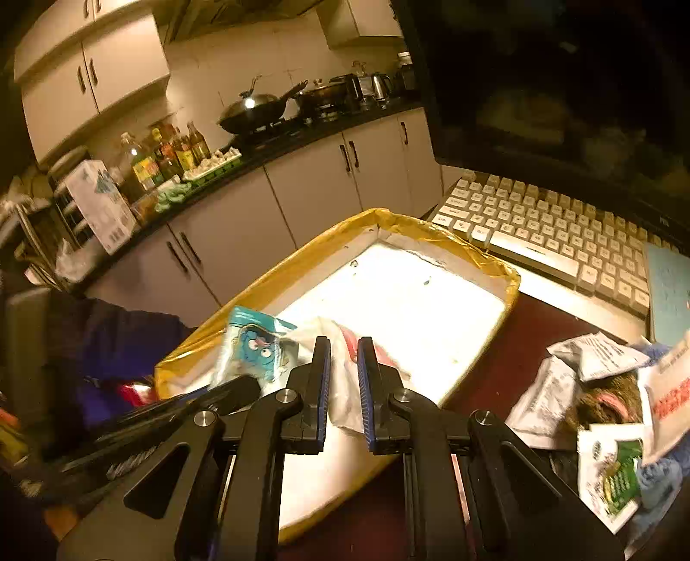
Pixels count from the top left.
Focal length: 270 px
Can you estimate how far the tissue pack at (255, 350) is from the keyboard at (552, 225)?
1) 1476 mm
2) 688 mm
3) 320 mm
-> 3)
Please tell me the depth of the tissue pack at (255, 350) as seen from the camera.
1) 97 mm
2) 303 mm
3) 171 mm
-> 3)
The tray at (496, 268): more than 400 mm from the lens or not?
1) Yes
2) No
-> 2)
